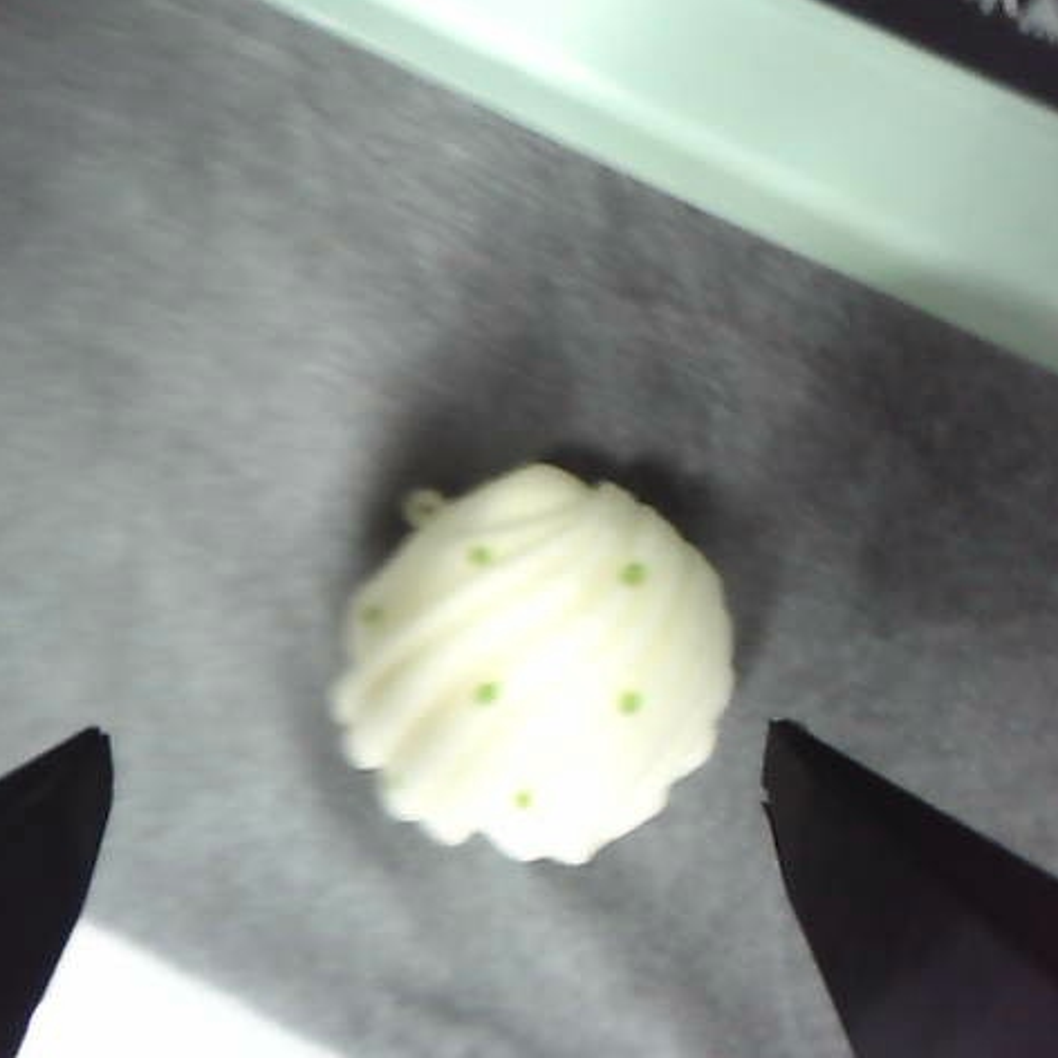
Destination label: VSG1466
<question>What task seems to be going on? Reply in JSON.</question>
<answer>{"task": "picking up a small object with a gripper"}</answer>
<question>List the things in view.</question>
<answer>Cream swirled object with green dots, black gripper fingers, grey surface, pale green edge</answer>
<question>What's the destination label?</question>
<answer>VSG1466</answer>
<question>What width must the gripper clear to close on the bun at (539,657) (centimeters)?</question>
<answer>approximately 5.6 centimeters</answer>
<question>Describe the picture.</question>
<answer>A cream-coloured, swirled object with green dots sits on a grey surface between two black gripper fingers, with a pale green edge nearby.</answer>
